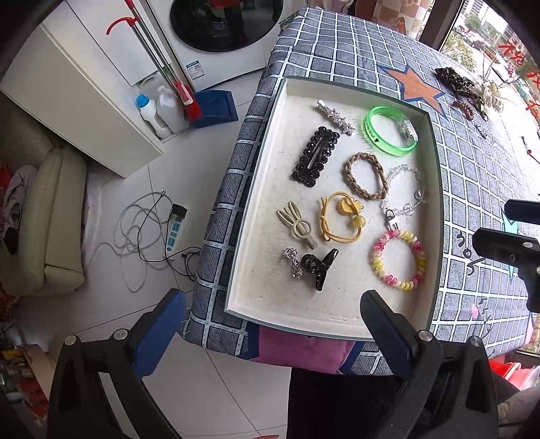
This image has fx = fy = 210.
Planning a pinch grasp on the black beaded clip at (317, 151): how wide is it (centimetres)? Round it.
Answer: About 3 centimetres, judging by the image.
